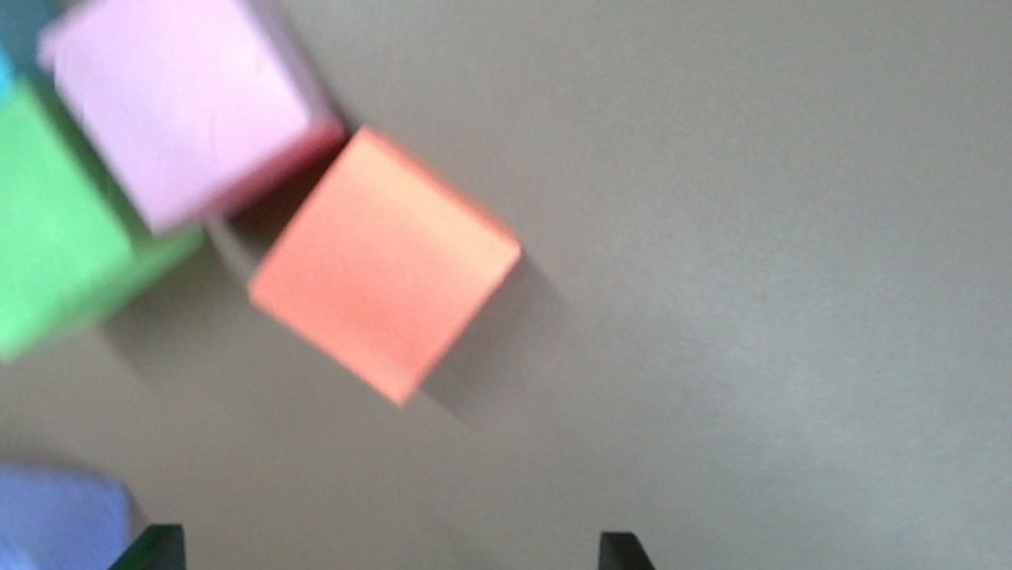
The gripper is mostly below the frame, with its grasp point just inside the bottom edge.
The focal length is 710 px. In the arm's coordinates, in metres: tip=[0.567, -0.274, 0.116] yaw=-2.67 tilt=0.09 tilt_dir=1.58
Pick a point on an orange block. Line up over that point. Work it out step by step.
Orange block: at (385, 265)
Spot straight below the gripper: (424, 405)
Offset right in the picture: about -0.007 m
Offset up in the picture: about 0.064 m
Picture right, in the arm's axes = (cos(yaw), sin(yaw)) = (cos(-2.67), sin(-2.67)) = (-0.891, -0.454)
Picture up, in the arm's axes = (-sin(yaw), cos(yaw)) = (0.454, -0.891)
Move = offset right * picture right + offset up * picture up = -0.007 * (-0.891, -0.454) + 0.064 * (0.454, -0.891) = (0.035, -0.054) m
New position = tip + move = (0.567, -0.274) + (0.035, -0.054) = (0.602, -0.328) m
Distance to move = sqrt(0.035^2 + (-0.054)^2) = 0.064 m
Lined up to begin with (within 0.02 m)? 0.064 >= 0.02, so no
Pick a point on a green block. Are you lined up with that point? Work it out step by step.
Green block: at (19, 220)
Spot straight below the gripper: (424, 405)
Offset right in the picture: about -0.121 m
Offset up in the picture: about 0.080 m
Picture right, in the arm's axes = (cos(yaw), sin(yaw)) = (cos(-2.67), sin(-2.67)) = (-0.891, -0.454)
Picture up, in the arm's axes = (-sin(yaw), cos(yaw)) = (0.454, -0.891)
Move = offset right * picture right + offset up * picture up = -0.121 * (-0.891, -0.454) + 0.080 * (0.454, -0.891) = (0.144, -0.016) m
New position = tip + move = (0.567, -0.274) + (0.144, -0.016) = (0.711, -0.290) m
Distance to move = sqrt(0.144^2 + (-0.016)^2) = 0.145 m
Lined up (within 0.02 m)? 0.145 >= 0.02, so no
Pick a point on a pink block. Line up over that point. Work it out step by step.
Pink block: at (196, 98)
Spot straight below the gripper: (424, 405)
Offset right in the picture: about -0.062 m
Offset up in the picture: about 0.115 m
Picture right, in the arm's axes = (cos(yaw), sin(yaw)) = (cos(-2.67), sin(-2.67)) = (-0.891, -0.454)
Picture up, in the arm's axes = (-sin(yaw), cos(yaw)) = (0.454, -0.891)
Move = offset right * picture right + offset up * picture up = -0.062 * (-0.891, -0.454) + 0.115 * (0.454, -0.891) = (0.107, -0.074) m
New position = tip + move = (0.567, -0.274) + (0.107, -0.074) = (0.674, -0.348) m
Distance to move = sqrt(0.107^2 + (-0.074)^2) = 0.130 m
Lined up to begin with (within 0.02 m)? 0.130 >= 0.02, so no
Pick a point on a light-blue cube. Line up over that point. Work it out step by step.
Light-blue cube: at (6, 540)
Spot straight below the gripper: (424, 405)
Offset right in the picture: about -0.151 m
Offset up in the picture: about -0.037 m
Picture right, in the arm's axes = (cos(yaw), sin(yaw)) = (cos(-2.67), sin(-2.67)) = (-0.891, -0.454)
Picture up, in the arm's axes = (-sin(yaw), cos(yaw)) = (0.454, -0.891)
Move = offset right * picture right + offset up * picture up = -0.151 * (-0.891, -0.454) + (-0.037) * (0.454, -0.891) = (0.118, 0.102) m
New position = tip + move = (0.567, -0.274) + (0.118, 0.102) = (0.685, -0.172) m
Distance to move = sqrt(0.118^2 + 0.102^2) = 0.156 m
Lined up to begin with (within 0.02 m)? 0.156 >= 0.02, so no
